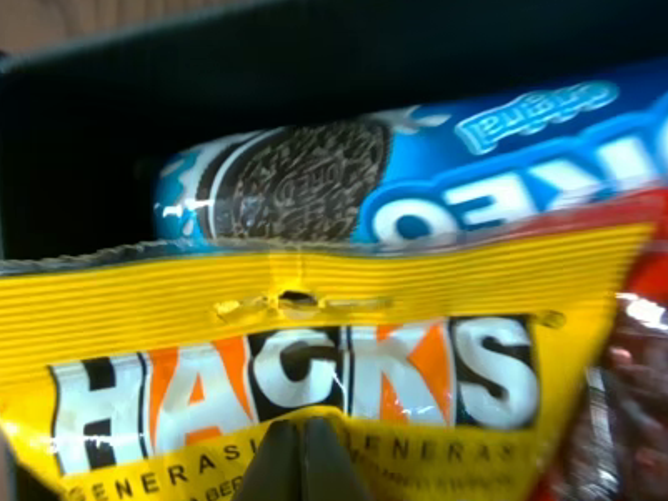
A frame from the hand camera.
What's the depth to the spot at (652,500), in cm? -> Roughly 9.9cm from the viewpoint.
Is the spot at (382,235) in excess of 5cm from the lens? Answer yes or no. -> Yes.
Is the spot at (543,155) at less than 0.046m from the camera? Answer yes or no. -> No.
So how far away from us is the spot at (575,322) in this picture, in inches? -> Somewhere near 3.8in.
